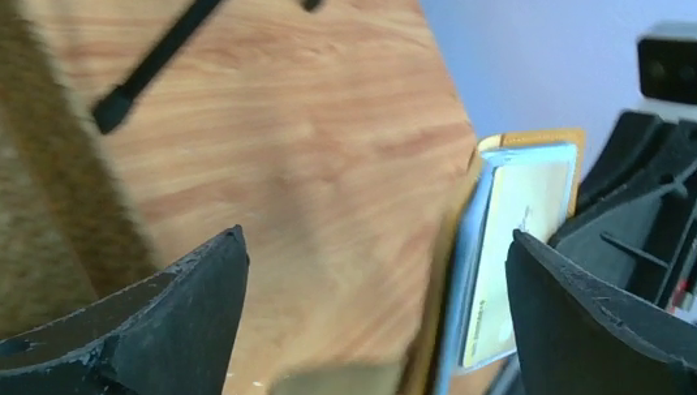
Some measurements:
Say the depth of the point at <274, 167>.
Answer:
16.7 inches
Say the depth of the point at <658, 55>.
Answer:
12.0 inches
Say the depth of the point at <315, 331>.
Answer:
15.7 inches
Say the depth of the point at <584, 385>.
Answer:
3.6 inches
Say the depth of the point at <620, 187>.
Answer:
10.9 inches
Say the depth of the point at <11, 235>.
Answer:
10.6 inches
